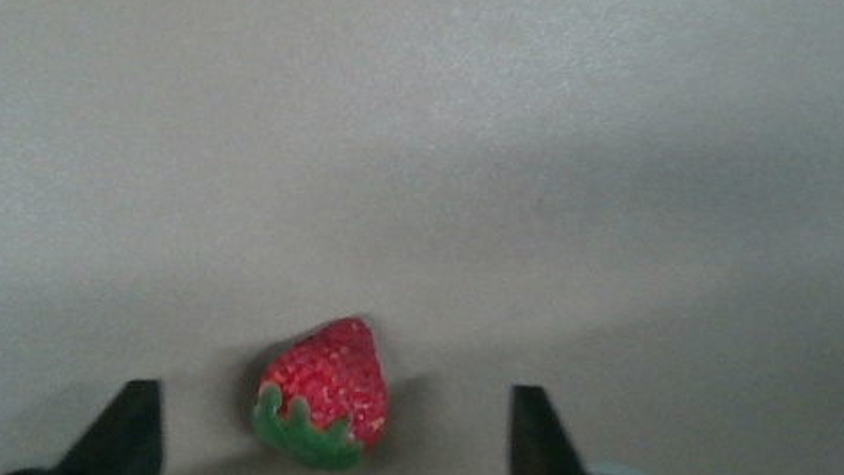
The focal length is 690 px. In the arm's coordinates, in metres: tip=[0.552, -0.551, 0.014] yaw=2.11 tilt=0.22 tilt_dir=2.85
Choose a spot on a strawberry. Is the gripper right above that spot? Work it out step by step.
Strawberry: pixel (321, 404)
Spot straight below the gripper: (336, 432)
Gap right in the image ≈ -0.003 m
Gap up in the image ≈ 0.008 m
Image right, in the arm's axes = (cos(yaw), sin(yaw)) = (cos(2.11), sin(2.11)) = (-0.513, 0.858)
Image up, in the arm's axes = (-sin(yaw), cos(yaw)) = (-0.858, -0.513)
Move = gap right * image right + gap up * image up = -0.003 * (-0.513, 0.858) + 0.008 * (-0.858, -0.513) = (-0.005, -0.007) m
New position = tip + move = (0.552, -0.551) + (-0.005, -0.007) = (0.547, -0.558) m
Length of the move = sqrt((-0.005)^2 + (-0.007)^2) = 0.009 m
Lined up (within 0.02 m)? 0.009 < 0.02, so yes
